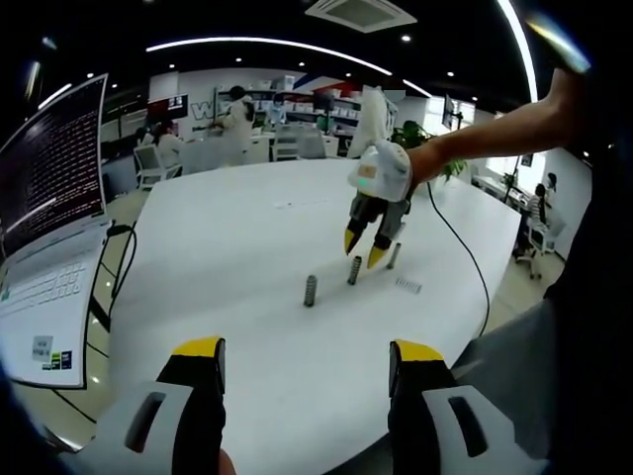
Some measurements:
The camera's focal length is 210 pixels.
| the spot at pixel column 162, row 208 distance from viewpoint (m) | 0.59 |
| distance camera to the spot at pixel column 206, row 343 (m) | 0.09 |
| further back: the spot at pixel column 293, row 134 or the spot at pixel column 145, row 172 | spot at pixel column 293, row 134 |
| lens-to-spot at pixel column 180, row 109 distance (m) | 2.11 |
